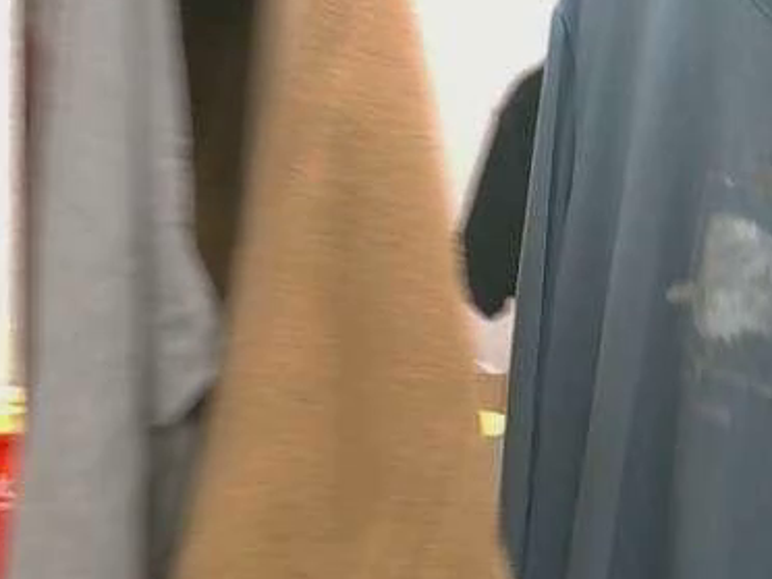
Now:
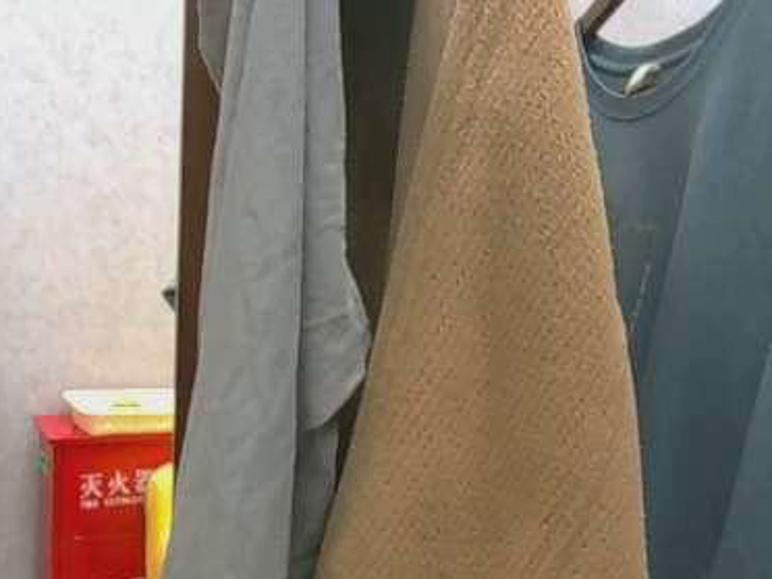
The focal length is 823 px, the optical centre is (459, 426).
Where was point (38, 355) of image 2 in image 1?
out of view
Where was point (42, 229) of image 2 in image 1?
out of view
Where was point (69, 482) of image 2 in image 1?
out of view
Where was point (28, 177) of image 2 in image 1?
out of view
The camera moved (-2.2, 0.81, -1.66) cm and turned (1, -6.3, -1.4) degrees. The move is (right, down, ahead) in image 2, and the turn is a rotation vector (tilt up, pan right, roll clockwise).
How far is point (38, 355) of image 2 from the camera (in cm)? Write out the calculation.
Same point in image 1: out of view, so can't triangulate
Depth: about 178.7 cm
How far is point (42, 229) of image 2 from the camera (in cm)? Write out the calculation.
Same point in image 1: out of view, so can't triangulate
Depth: about 175.6 cm
